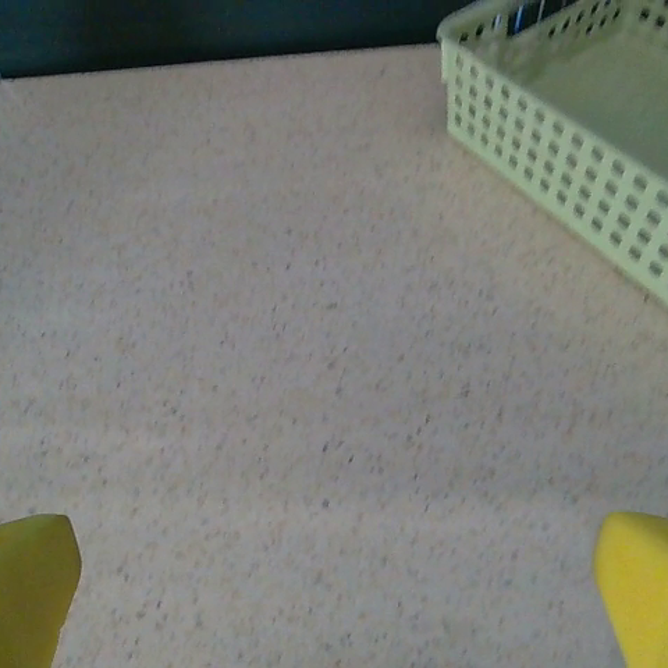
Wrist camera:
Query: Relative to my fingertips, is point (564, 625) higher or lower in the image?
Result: lower
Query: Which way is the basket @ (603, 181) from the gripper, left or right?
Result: right
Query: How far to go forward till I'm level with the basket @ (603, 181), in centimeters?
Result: 25.3
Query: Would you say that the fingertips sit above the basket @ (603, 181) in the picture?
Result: no
